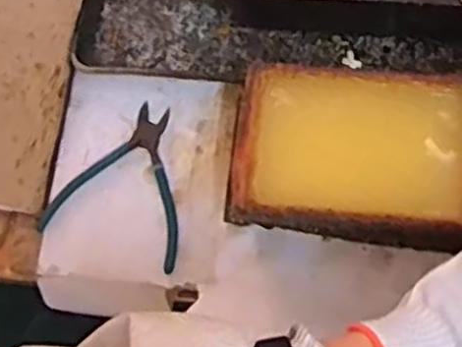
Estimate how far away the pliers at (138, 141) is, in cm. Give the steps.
Opposite edges: (168, 109), (168, 276)
Real size across the view: about 15.0 cm
Size in pixels = 276 - 109 = 167 px
Focal length: about 730 px
Depth = focal length * real size / size in pixels = 730 * 15.0 / 167 = 65.6 cm
